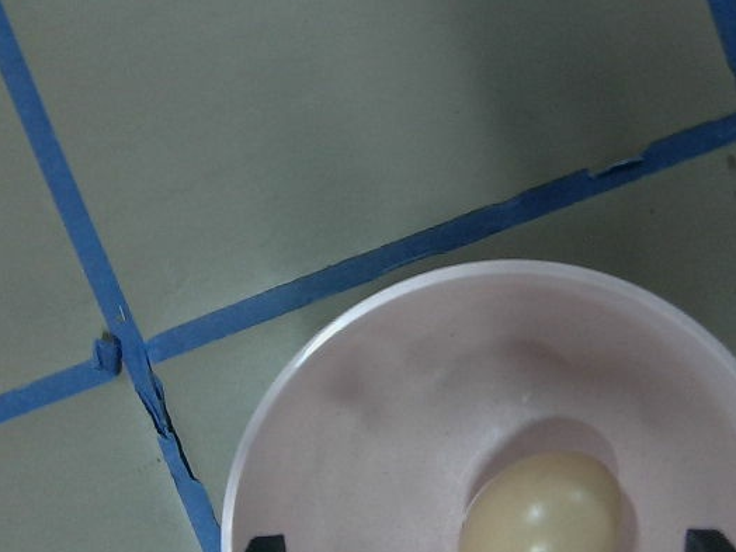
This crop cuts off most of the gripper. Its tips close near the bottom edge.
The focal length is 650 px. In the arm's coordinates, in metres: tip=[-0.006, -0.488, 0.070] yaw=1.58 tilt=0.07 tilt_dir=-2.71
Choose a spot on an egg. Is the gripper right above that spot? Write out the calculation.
Egg: at (540, 531)
Where the gripper would land: (472, 474)
Gap right in the image ≈ 0.019 m
Gap up in the image ≈ -0.010 m
Image right, in the arm's axes = (cos(yaw), sin(yaw)) = (cos(1.58), sin(1.58)) = (-0.009, 1.000)
Image up, in the arm's axes = (-sin(yaw), cos(yaw)) = (-1.000, -0.009)
Move = gap right × image right + gap up × image up = 0.019 × (-0.009, 1.000) + (-0.010) × (-1.000, -0.009) = (0.010, 0.019) m
New position = tip + move = (-0.006, -0.488) + (0.010, 0.019) = (0.004, -0.469) m
Distance to move = √(0.010² + 0.019²) = 0.021 m
Lined up (within 0.02 m)? 0.021 ≥ 0.02, so no
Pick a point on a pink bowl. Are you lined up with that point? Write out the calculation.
Pink bowl: at (474, 367)
Where the gripper would land: (472, 474)
Gap right in the image ≈ 0.001 m
Gap up in the image ≈ 0.038 m
Image right, in the arm's axes = (cos(yaw), sin(yaw)) = (cos(1.58), sin(1.58)) = (-0.009, 1.000)
Image up, in the arm's axes = (-sin(yaw), cos(yaw)) = (-1.000, -0.009)
Move = gap right × image right + gap up × image up = 0.001 × (-0.009, 1.000) + 0.038 × (-1.000, -0.009) = (-0.038, 0.001) m
New position = tip + move = (-0.006, -0.488) + (-0.038, 0.001) = (-0.044, -0.487) m
Distance to move = √((-0.038)² + 0.001²) = 0.038 m
Lined up (within 0.02 m)? 0.038 ≥ 0.02, so no
